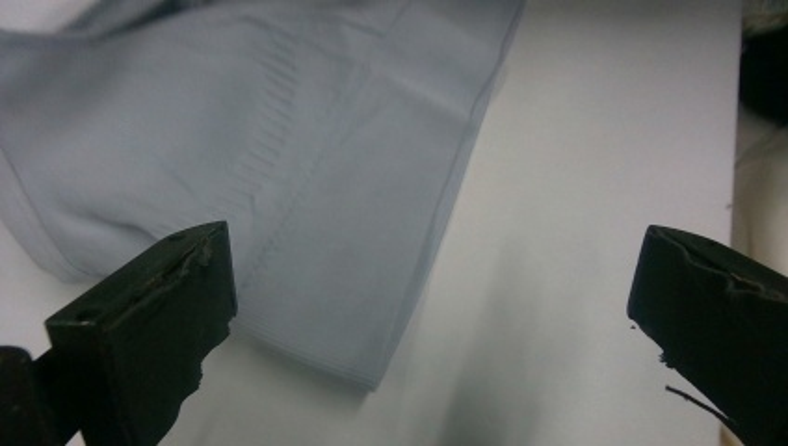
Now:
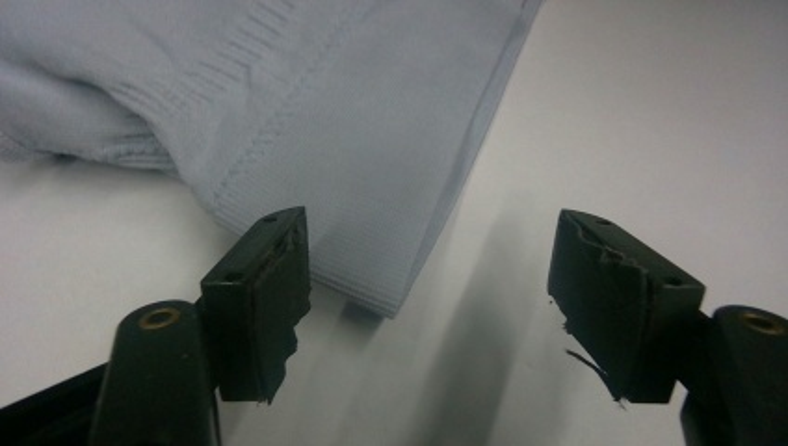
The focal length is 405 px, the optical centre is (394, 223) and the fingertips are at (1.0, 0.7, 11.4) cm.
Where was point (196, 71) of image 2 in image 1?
[213, 205]
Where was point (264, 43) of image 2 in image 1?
[264, 175]
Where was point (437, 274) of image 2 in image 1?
[412, 350]
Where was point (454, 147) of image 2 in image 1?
[419, 241]
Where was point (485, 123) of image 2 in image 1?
[446, 215]
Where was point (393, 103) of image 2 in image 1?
[366, 211]
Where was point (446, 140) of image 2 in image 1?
[412, 236]
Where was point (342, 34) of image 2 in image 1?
[324, 159]
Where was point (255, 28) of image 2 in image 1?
[256, 163]
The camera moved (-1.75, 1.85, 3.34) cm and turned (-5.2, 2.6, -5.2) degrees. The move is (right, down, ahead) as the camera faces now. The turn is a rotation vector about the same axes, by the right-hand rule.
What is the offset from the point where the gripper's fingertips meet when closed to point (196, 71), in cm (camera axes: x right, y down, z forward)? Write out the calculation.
Match in image 1: (213, 205)
Lens distortion: small
With the camera's turn undone = (213, 205) rotated by (5.2, -2.6, 5.2) degrees = (193, 149)
Disparity in y = 149 − 71 = 78 px
Pixels from centre = 149 − 223 = -74 px
Depth = (focal length × move down − pixels from centre × move ahead) / disparity = (405 × 1.85 − (-74) × 3.34) / 78 = (749.25 − (-247.16)) / 78 = 996.41 / 78 = 12.8 cm
Right of the camera = (x − centre x) × depth / focal length = (196 − 394) × 12.8 / 405 = -6.3 cm
Down from the camera = (y − centre y) × depth / focal length = (71 − 223) × 12.8 / 405 = -4.8 cm
Offset = (right, down, depth) − fingertips = (-6.3, -4.8, 12.8) − (1.0, 0.7, 11.4) = (-7.3, -5.5, 1.4) cm
Is that point where the fingertips would close? no
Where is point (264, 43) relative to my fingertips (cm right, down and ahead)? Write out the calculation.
Match in image 1: (264, 175)
Lens distortion: small
With the camera's turn undone = (264, 175) rotated by (5.2, -2.6, 5.2) degrees = (248, 123)
Disparity in y = 123 − 43 = 80 px
Pixels from centre = 123 − 223 = -100 px
Depth = (focal length × move down − pixels from centre × move ahead) / disparity = (405 × 1.85 − (-100) × 3.34) / 80 = (749.25 − (-334)) / 80 = 1083.25 / 80 = 13.5 cm
Right of the camera = (x − centre x) × depth / focal length = (264 − 394) × 13.5 / 405 = -4.3 cm
Down from the camera = (y − centre y) × depth / focal length = (43 − 223) × 13.5 / 405 = -6.0 cm
Offset = (right, down, depth) − fingertips = (-4.3, -6.0, 13.5) − (1.0, 0.7, 11.4) = (-5.3, -6.7, 2.1) cm
Is that point where the fingertips would close? no
